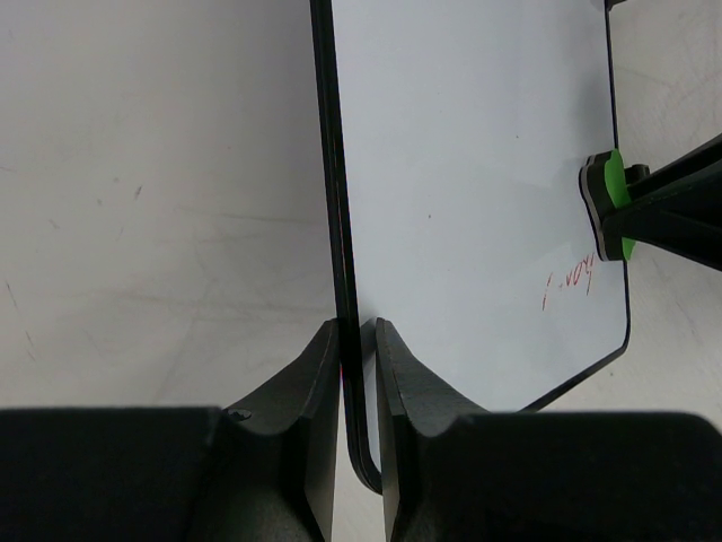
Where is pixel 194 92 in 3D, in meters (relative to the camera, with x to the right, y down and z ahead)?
(-0.127, -0.140, 0.330)

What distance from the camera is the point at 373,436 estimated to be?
14.6cm

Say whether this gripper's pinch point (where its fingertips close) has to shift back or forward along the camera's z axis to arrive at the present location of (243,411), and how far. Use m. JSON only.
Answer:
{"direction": "back", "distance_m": 0.075}

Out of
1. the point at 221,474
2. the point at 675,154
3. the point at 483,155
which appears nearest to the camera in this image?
the point at 221,474

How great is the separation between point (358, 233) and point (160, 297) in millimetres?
232

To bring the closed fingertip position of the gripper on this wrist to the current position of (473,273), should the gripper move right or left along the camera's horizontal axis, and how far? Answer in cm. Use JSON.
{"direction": "right", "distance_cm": 5.0}

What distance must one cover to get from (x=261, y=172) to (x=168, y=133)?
7.3 centimetres

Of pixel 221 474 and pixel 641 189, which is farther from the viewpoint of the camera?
pixel 641 189

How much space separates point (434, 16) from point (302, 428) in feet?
0.616

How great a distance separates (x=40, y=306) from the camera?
31.7cm

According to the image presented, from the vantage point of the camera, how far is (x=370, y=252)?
15.5 cm

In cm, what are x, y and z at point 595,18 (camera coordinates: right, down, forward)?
(16.5, -18.4, 31.1)

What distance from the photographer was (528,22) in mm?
246

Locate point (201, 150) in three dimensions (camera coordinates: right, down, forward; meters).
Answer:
(-0.122, -0.096, 0.331)

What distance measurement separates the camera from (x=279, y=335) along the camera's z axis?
1.111 feet

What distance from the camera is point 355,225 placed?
0.152 meters

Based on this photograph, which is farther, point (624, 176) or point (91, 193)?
point (91, 193)

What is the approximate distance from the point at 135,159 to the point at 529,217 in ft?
0.911

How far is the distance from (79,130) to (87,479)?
366 mm

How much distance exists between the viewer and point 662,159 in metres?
0.376

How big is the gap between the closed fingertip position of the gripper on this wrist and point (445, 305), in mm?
48

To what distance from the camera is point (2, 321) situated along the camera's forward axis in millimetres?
315

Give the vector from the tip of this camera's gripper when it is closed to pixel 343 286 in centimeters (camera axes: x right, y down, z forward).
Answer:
(-0.5, -1.4, 0.0)

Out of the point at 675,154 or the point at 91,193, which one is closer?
the point at 91,193

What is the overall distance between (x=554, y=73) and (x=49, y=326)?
38.3 cm

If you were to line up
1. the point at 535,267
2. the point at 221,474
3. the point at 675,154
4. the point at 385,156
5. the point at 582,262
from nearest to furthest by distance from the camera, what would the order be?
the point at 221,474
the point at 385,156
the point at 535,267
the point at 582,262
the point at 675,154

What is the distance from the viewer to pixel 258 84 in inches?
13.22
